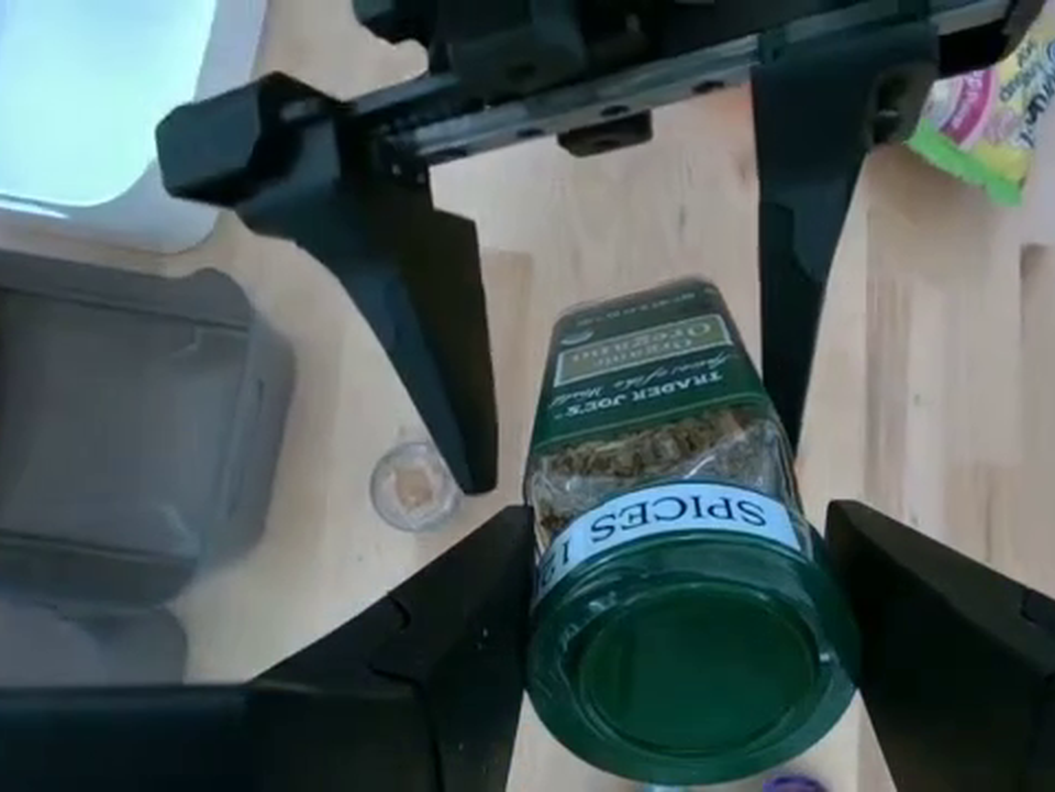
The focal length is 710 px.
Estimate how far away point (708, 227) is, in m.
0.394
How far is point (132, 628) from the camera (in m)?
0.340
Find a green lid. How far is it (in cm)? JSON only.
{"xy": [695, 639], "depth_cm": 8.4}
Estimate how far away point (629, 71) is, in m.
0.144
